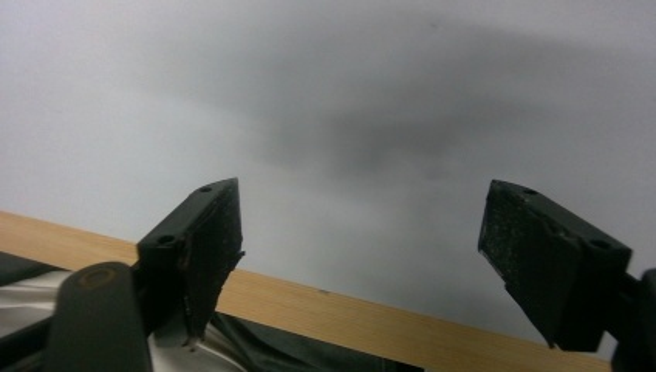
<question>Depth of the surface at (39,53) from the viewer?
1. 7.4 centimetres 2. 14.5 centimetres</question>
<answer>2</answer>
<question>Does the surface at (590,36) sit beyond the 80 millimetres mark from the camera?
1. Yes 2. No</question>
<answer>1</answer>
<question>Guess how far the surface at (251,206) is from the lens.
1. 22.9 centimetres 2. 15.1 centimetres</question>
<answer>2</answer>
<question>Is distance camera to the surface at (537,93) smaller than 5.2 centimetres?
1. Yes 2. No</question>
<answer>2</answer>
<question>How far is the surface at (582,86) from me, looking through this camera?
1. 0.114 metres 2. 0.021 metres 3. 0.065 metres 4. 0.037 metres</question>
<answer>1</answer>
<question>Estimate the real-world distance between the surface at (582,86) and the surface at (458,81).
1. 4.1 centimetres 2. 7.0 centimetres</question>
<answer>1</answer>
